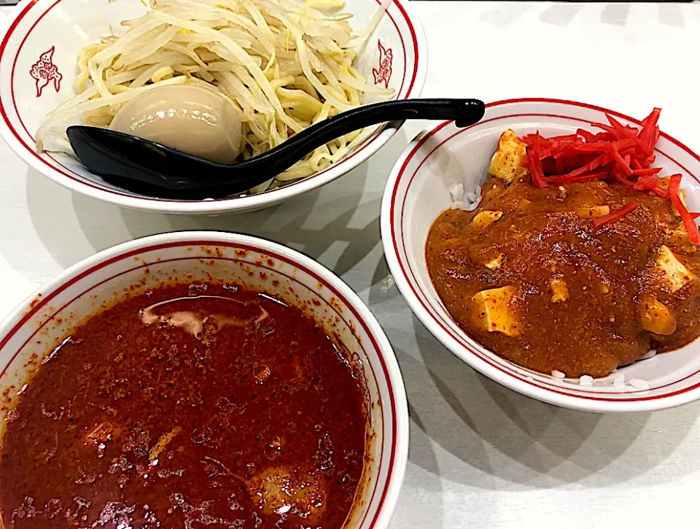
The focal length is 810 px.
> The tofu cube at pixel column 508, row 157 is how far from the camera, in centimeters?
34.2
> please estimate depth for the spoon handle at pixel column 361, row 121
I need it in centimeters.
32.9
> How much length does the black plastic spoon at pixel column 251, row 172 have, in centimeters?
15.9
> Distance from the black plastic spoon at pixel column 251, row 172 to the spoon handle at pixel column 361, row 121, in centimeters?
4.9
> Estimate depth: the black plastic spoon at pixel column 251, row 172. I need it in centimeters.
32.8
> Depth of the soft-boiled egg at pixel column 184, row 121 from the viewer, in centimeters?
33.1
